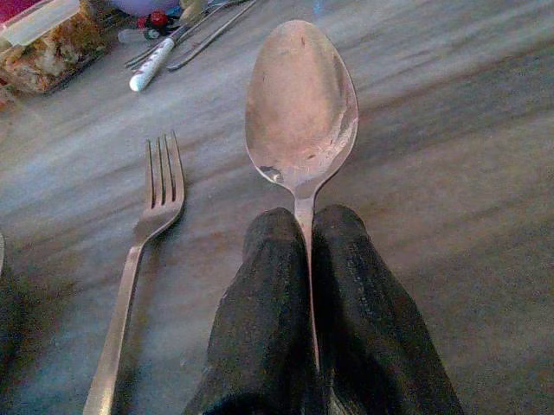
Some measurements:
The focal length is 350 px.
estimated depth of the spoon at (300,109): 12.7 centimeters.
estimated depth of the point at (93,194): 19.1 centimeters.
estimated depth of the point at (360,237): 8.3 centimeters.
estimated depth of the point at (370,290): 6.6 centimeters.
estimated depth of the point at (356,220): 9.4 centimeters.
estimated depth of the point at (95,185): 19.7 centimeters.
